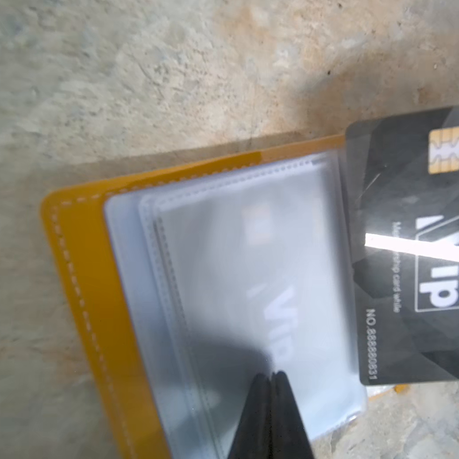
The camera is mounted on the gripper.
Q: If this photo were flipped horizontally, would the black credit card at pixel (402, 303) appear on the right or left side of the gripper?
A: Left
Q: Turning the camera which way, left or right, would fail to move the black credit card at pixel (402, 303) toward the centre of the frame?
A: Left
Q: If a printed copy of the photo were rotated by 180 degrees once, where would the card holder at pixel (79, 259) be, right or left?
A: Right
